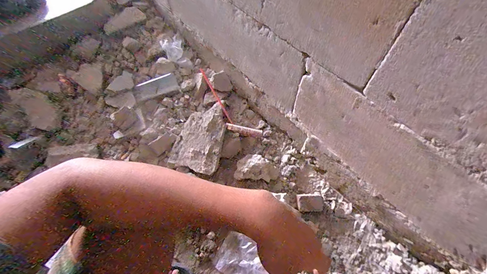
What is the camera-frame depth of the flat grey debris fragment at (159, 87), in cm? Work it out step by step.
Edges: (134, 96), (177, 81)
True size parallel to the image plane ~ 16.8 cm
Size in the image = sqrt((177 - 134)**2 + (96 - 81)**2) = 46 px
Focal length ~ 230 px
Distance from the camera = focal length * true size / size in the image = 230 * 16.8 / 46 = 84.0 cm
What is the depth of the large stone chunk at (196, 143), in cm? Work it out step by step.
Edges: (217, 103), (195, 172)
True size parallel to the image plane ~ 22.9 cm
Size in the image = sqrt((217 - 195)**2 + (172 - 103)**2) = 72 px
Distance from the camera = focal length * true size / size in the image = 230 * 22.9 / 72 = 73.2 cm
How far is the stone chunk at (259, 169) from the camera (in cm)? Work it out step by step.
Edges: (236, 166), (278, 169)
True size parallel to the image plane ~ 12.7 cm
Size in the image = sqrt((278 - 236)**2 + (169 - 166)**2) = 42 px
Distance from the camera = focal length * true size / size in the image = 230 * 12.7 / 42 = 69.5 cm
